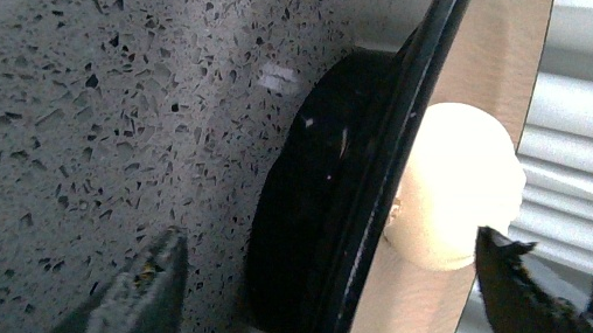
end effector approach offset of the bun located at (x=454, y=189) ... 1.5in.
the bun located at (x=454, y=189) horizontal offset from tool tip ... 1.7in right.
